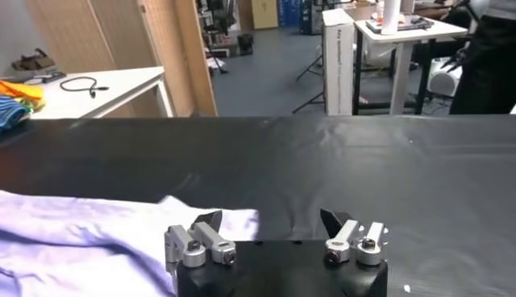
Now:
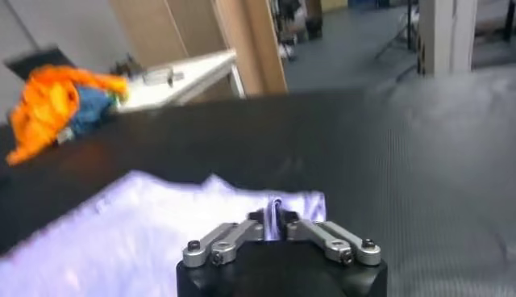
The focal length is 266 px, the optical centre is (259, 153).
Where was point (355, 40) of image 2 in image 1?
[280, 62]
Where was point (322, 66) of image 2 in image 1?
[250, 83]
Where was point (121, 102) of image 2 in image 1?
[35, 110]
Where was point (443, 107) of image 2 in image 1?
[297, 139]
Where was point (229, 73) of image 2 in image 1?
[155, 86]
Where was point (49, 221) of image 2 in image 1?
out of view
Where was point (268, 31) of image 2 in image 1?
[197, 48]
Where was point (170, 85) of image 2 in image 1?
[93, 96]
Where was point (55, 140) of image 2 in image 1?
out of view
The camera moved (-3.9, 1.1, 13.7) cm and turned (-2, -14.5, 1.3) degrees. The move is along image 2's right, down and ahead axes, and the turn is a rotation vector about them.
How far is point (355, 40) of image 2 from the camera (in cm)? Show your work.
Same point in image 1: (280, 62)
Lens distortion: small
Corrected for the turn = (280, 62) rotated by (2, 14.5, -1.3) degrees = (349, 45)
Parallax in x = 349 − 355 = -6 px, too small to triangulate
Depth by eye ≈ 381.0 cm
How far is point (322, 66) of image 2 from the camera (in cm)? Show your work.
Same point in image 1: (250, 83)
Lens distortion: small
Corrected for the turn = (250, 83) rotated by (2, 14.5, -1.3) degrees = (317, 71)
Parallax in x = 317 − 322 = -5 px, too small to triangulate
Depth by eye ≈ 327.3 cm
